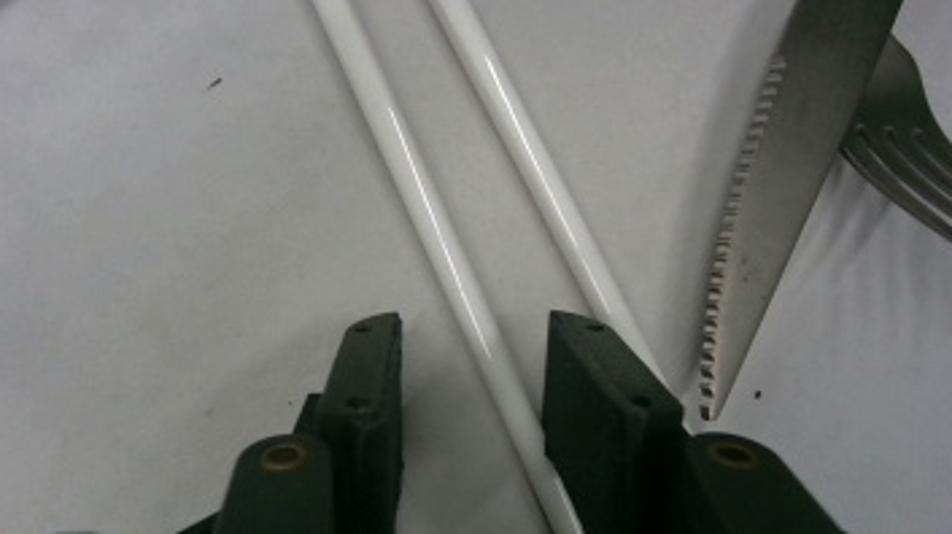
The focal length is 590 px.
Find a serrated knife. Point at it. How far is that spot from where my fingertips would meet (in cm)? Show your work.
Where the fingertips would meet: at (478, 360), depth ≈ 11.4 cm
Serrated knife: at (834, 33), depth ≈ 11.6 cm
Ahead = object depth − fingertip depth = 11.6 − 11.4 = 0.2 cm
Right of the fingertips ≈ 7.1 cm
Down from the fingertips ≈ -6.5 cm
Distance = √(ahead² + right² + down²) = √(0.2² + 7.1² + (-6.5)²) = 9.6 cm
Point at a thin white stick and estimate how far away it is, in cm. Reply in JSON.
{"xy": [397, 138], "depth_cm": 12.0}
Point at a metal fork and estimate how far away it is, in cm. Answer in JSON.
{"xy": [899, 149], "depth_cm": 11.6}
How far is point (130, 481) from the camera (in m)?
0.107
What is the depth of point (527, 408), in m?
0.111
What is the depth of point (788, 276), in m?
0.117
